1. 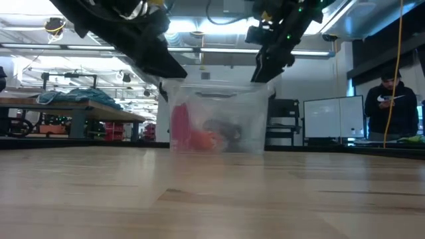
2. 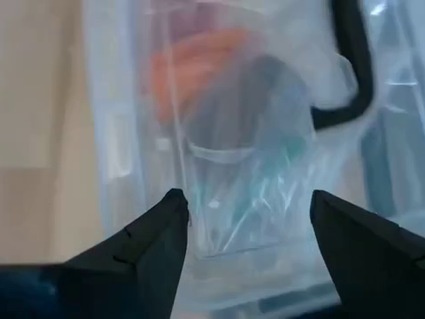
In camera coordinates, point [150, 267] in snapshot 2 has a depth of 7 centimeters.
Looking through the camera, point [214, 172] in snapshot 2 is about 25 centimeters away.
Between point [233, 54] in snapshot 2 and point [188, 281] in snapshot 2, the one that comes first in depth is point [188, 281] in snapshot 2.
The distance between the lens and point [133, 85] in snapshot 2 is 24 centimeters.
